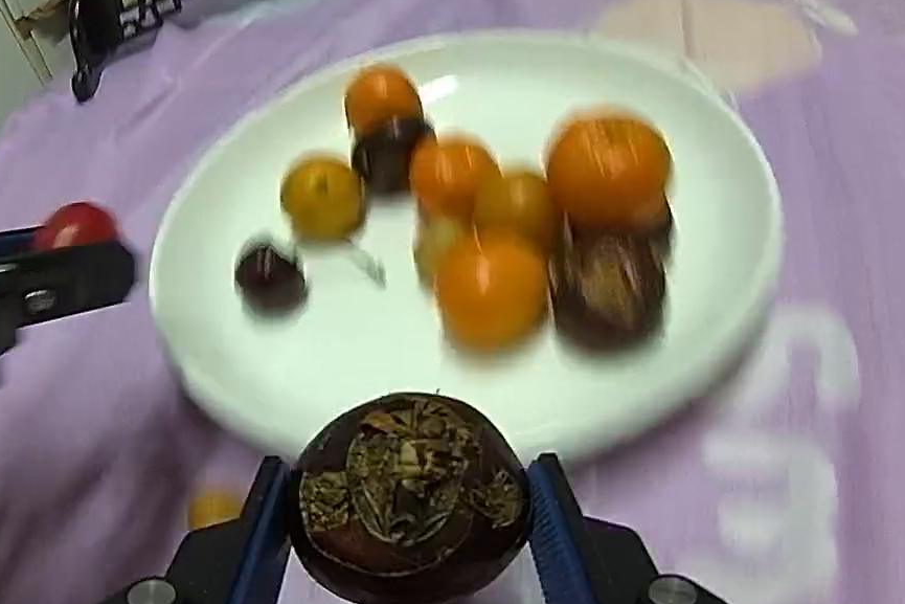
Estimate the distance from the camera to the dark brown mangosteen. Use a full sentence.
The dark brown mangosteen sits 0.102 metres from the camera.

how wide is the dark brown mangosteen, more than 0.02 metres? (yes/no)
Yes.

